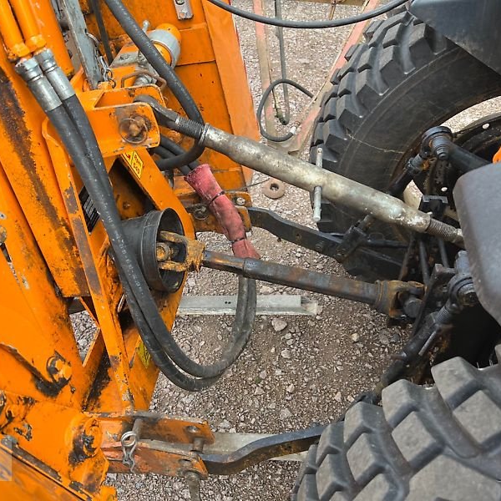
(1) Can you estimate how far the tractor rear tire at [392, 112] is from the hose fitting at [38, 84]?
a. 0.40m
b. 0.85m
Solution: b
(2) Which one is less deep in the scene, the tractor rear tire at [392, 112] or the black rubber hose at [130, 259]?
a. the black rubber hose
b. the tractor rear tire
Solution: a
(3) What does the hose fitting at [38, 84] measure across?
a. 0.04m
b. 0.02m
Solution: a
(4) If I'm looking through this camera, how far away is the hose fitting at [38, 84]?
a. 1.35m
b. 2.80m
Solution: a
